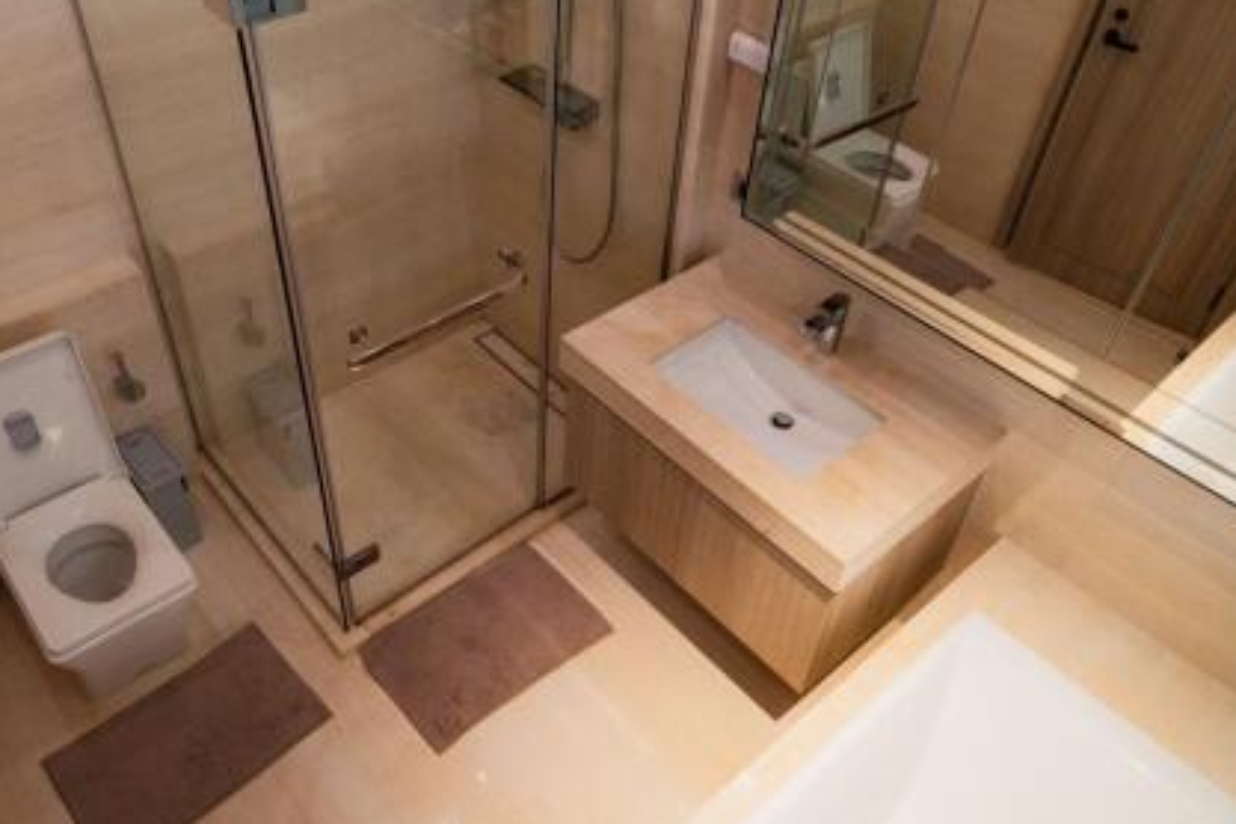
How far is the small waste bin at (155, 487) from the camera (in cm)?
256.1
